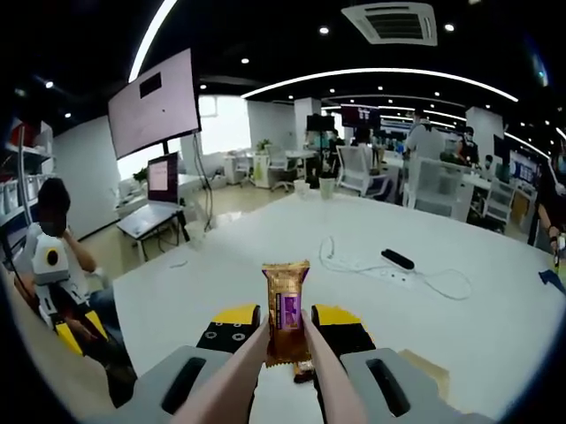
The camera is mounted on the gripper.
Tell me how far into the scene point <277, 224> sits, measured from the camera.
0.752 m
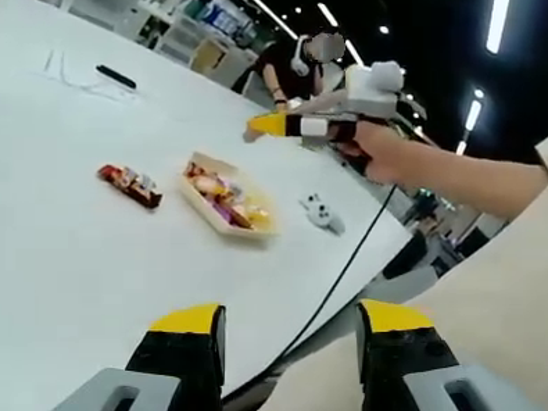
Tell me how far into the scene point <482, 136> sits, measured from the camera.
3.985 m
